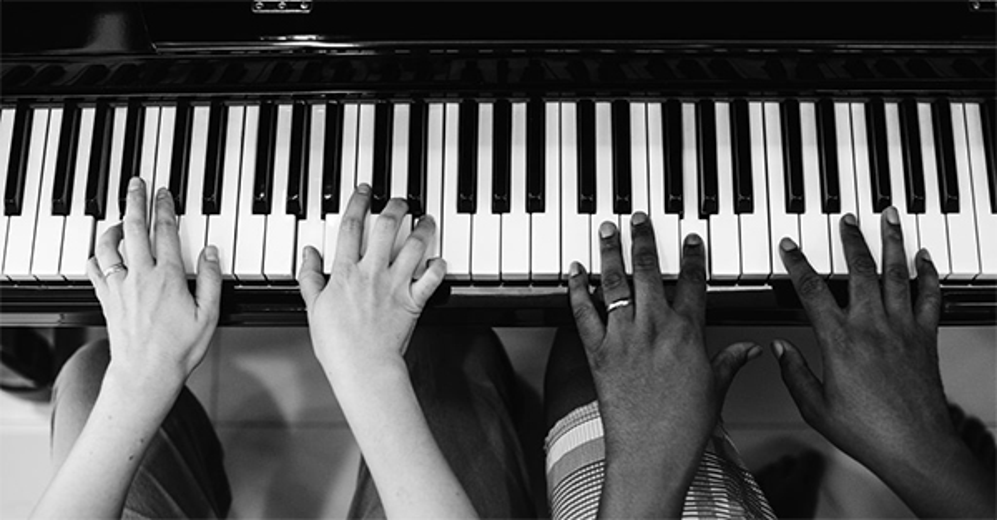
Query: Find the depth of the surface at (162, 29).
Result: roughly 1132 millimetres
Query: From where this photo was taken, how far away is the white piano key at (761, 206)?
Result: roughly 1140 millimetres
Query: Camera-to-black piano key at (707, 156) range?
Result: roughly 1151 millimetres
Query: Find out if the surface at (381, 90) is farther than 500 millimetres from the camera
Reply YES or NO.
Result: YES
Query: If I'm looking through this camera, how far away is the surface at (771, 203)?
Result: roughly 1141 millimetres
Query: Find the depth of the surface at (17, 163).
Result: roughly 1159 millimetres
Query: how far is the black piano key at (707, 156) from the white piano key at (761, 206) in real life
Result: roughly 62 millimetres
